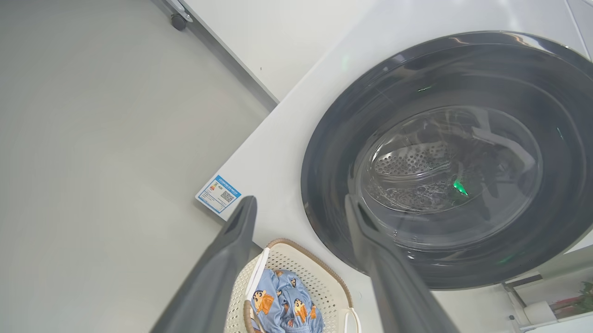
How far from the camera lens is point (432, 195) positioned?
1.384ft

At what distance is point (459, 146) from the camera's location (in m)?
0.359

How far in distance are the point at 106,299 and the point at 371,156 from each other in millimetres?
495

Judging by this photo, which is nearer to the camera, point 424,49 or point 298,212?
point 424,49

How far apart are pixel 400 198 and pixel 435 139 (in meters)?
0.131

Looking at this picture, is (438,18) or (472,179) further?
(472,179)

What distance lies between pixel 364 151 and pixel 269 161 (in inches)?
6.77

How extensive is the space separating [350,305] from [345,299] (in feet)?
0.055

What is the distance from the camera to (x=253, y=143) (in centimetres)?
41.2

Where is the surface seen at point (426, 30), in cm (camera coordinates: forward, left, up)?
(26.4, -15.6, 17.6)

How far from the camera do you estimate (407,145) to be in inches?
14.82

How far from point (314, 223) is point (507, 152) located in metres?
0.328

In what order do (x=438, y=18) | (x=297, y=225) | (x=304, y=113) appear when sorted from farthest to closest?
(x=297, y=225) > (x=304, y=113) > (x=438, y=18)

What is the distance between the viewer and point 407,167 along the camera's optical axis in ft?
1.317

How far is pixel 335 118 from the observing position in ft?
1.071

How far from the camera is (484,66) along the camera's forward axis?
26.2 cm

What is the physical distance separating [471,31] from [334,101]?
0.177m

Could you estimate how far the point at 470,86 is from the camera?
0.285 metres

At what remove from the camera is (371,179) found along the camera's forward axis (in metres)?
0.425

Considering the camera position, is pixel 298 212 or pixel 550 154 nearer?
pixel 550 154

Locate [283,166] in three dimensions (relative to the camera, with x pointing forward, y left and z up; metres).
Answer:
(0.429, 0.025, 0.019)

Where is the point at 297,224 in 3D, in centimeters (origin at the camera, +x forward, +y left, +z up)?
(51.0, -0.3, -10.6)

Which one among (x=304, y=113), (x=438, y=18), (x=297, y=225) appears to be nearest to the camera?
(x=438, y=18)
